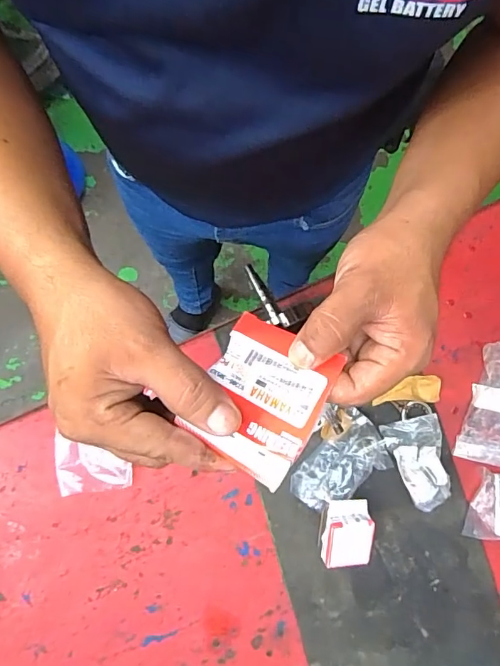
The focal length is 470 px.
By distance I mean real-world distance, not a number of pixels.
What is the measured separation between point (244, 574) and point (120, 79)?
58.6cm

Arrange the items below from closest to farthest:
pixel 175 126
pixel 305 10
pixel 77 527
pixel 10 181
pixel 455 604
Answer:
pixel 305 10, pixel 10 181, pixel 175 126, pixel 455 604, pixel 77 527

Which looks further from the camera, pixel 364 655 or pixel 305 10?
pixel 364 655

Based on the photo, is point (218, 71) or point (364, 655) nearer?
point (218, 71)

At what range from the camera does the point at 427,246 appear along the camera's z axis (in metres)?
0.268

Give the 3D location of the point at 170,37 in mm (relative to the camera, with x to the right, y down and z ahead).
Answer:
(-41, -161, 262)

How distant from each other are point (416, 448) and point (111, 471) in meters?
0.407

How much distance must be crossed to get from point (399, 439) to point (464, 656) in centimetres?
27.5

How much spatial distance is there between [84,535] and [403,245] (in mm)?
589

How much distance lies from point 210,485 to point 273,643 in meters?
0.215

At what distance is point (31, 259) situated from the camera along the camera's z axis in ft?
0.895

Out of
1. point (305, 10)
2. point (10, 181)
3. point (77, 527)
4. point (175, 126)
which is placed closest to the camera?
point (305, 10)

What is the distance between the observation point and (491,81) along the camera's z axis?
0.307 metres

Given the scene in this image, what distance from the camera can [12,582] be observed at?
659 mm

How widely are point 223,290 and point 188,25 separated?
1.116 meters

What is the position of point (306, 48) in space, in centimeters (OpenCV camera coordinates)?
(3.0, -14.8, 24.2)

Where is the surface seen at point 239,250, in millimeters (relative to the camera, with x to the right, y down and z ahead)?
(-22, -239, 1383)

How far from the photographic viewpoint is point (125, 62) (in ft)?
0.960

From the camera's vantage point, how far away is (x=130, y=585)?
643mm

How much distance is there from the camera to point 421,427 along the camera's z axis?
613 mm

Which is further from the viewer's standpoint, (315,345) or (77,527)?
(77,527)

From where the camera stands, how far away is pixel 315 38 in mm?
233

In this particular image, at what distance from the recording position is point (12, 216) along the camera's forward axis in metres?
0.282
